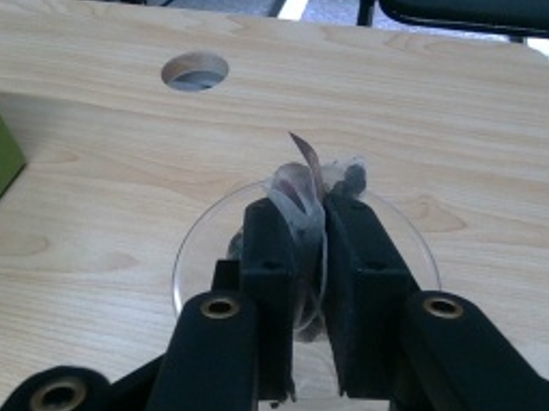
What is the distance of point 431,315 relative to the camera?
70 mm

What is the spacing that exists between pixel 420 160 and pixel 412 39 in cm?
13.1

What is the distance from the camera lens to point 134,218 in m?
0.26

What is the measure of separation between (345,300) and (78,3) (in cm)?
43.0

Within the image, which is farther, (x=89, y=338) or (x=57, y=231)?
(x=57, y=231)

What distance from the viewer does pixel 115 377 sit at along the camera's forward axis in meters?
0.20

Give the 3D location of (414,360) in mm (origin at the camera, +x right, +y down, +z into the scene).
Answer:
(20, 22, 67)

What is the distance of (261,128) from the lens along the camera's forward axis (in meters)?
0.30

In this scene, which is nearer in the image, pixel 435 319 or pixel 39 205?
pixel 435 319

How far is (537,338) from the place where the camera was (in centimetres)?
20.9

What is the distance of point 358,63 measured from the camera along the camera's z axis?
1.132 ft

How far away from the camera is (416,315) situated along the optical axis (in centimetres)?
6.9

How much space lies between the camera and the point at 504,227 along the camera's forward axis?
249 millimetres

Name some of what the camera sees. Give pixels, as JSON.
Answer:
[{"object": "clear round dish", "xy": [418, 246]}, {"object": "clear crinkled wrapper", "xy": [302, 179]}]

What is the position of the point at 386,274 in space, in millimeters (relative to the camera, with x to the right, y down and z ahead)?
(18, 11, 76)

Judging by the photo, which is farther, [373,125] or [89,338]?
[373,125]

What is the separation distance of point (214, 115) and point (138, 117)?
51 mm

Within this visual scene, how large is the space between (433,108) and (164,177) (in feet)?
0.59
